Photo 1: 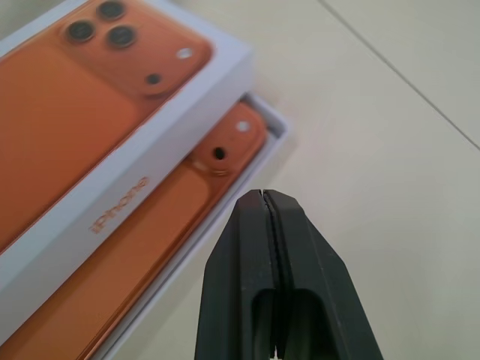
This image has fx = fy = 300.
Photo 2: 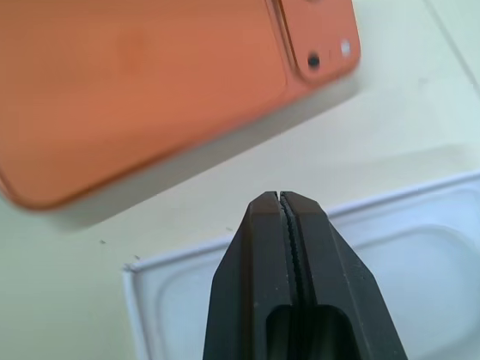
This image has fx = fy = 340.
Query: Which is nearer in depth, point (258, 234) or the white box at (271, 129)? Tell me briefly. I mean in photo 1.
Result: The nearer one is point (258, 234).
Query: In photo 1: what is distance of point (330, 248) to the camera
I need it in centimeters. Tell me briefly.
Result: It's about 6.9 cm away.
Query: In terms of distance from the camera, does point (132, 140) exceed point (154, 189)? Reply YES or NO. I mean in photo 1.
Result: NO
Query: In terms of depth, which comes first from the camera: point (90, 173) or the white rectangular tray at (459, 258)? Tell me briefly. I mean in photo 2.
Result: That's point (90, 173).
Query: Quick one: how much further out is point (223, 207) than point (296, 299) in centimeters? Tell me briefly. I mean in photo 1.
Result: 10.7 cm behind.
